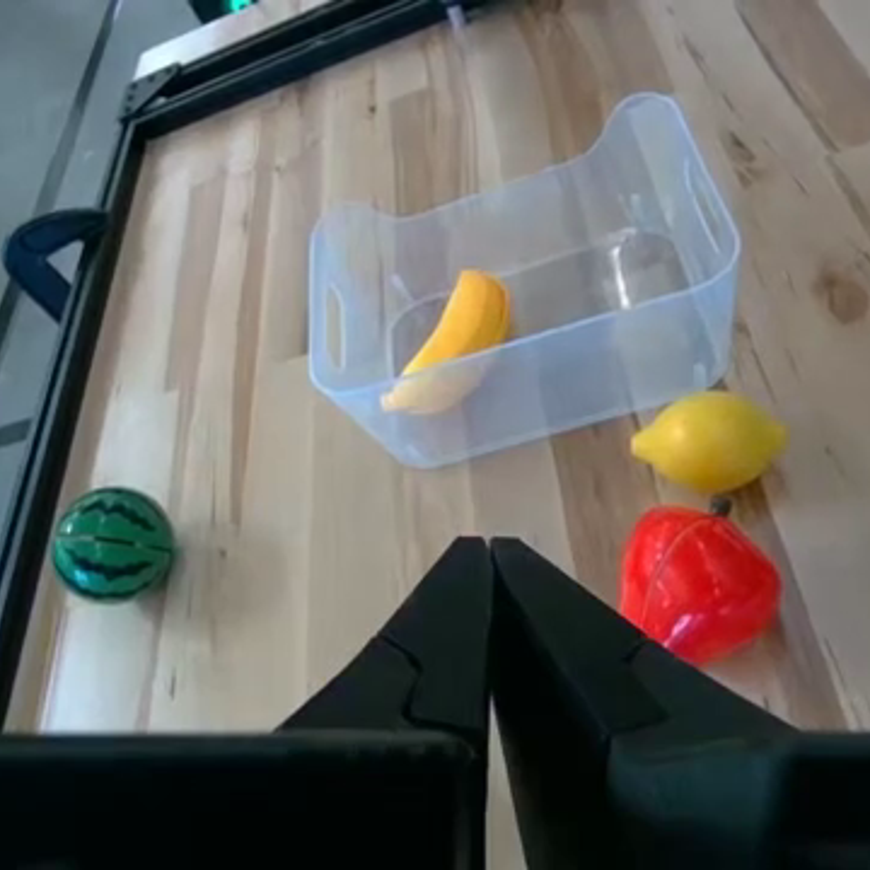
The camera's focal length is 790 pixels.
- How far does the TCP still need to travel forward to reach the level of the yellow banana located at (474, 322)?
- 31.0 cm
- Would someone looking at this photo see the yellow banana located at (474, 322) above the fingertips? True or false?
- True
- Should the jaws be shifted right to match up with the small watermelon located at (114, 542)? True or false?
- False
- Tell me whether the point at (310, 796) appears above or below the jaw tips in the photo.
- Below
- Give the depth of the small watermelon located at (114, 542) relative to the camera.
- 40.1 cm
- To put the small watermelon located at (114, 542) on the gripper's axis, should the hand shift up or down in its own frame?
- Down
